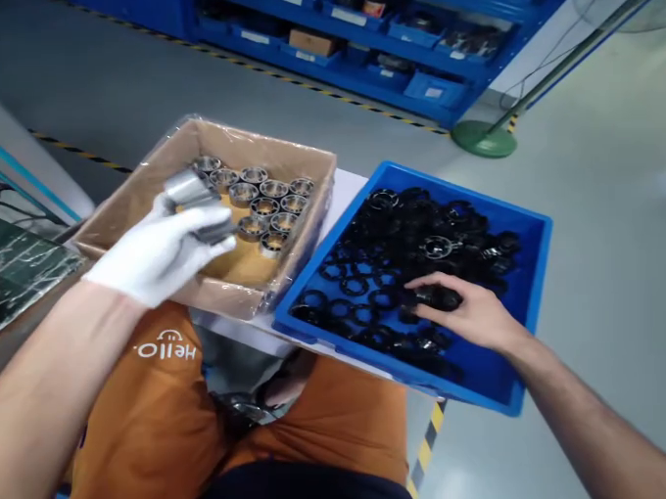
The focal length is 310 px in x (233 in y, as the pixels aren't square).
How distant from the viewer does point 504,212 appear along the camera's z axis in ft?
1.876

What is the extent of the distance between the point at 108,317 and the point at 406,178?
0.509 meters

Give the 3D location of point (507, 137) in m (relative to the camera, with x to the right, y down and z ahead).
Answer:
(1.104, -0.971, 2.275)

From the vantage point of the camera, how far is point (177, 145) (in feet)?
1.507

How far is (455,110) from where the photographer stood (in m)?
2.071

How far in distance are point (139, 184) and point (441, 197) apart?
1.580ft

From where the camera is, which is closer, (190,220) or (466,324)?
(190,220)

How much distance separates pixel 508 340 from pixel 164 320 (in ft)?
1.424

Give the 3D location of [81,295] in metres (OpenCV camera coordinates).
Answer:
(-0.181, 0.043, 0.191)

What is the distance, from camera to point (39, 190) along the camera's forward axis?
1.209 ft

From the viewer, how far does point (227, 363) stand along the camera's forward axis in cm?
104.1

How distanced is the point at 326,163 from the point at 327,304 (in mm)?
310

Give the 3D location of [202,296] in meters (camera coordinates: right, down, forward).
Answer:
(-0.164, 0.076, 0.355)

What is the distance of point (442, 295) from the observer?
1.433 feet

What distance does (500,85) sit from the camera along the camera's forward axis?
2.092 m

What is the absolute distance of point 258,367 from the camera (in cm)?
107.3

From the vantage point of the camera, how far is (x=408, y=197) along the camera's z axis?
0.557m

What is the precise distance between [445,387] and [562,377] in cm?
11.2

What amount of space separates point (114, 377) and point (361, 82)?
2.329 metres
